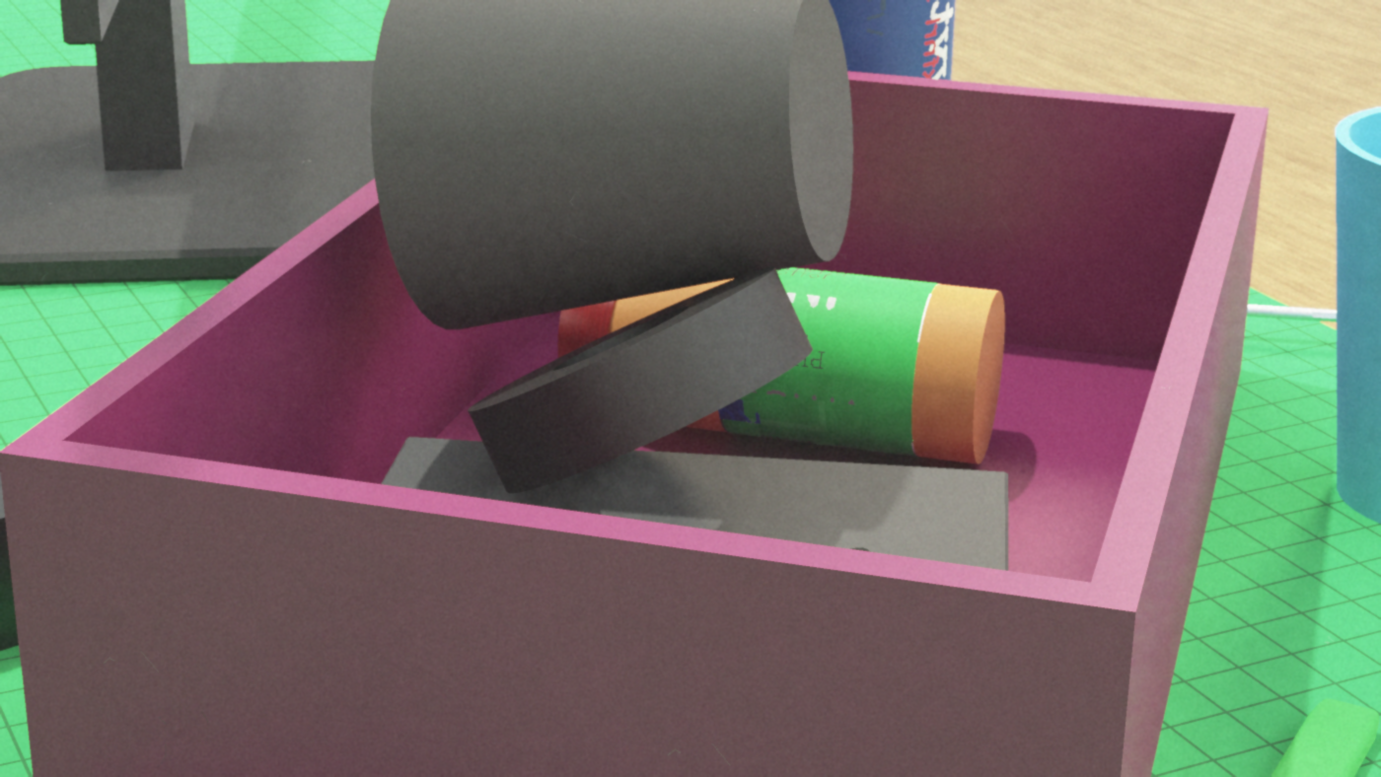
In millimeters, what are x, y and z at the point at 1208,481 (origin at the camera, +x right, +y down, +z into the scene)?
(121, 22, 566)

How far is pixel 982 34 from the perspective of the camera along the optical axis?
4.759 meters

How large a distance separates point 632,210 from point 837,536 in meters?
0.081

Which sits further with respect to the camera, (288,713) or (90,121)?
(90,121)

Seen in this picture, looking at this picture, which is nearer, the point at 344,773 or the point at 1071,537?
the point at 344,773

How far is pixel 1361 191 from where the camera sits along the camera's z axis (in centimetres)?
55.6

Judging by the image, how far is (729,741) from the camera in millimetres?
409

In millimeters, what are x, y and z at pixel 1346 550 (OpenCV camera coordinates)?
(154, 38, 570)

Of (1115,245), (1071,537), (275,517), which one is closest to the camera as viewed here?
(275,517)

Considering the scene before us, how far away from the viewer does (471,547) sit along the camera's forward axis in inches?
16.13

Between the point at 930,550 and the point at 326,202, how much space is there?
32.9 centimetres

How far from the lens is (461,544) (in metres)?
0.410

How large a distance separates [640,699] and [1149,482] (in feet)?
0.317

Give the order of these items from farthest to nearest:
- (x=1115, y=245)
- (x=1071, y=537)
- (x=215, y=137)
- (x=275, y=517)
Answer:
(x=215, y=137) > (x=1115, y=245) > (x=1071, y=537) > (x=275, y=517)

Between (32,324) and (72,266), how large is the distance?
33 millimetres

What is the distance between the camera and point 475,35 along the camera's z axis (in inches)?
20.36

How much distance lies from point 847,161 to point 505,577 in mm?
179

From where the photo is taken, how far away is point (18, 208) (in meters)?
0.760

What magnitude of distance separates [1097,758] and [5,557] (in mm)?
243

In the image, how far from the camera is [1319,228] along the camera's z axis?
368.3 cm

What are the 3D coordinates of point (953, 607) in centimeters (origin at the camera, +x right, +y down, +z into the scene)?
(4.2, 3.5, 38.8)

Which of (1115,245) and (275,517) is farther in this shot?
(1115,245)

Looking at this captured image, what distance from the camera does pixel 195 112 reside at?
861 mm
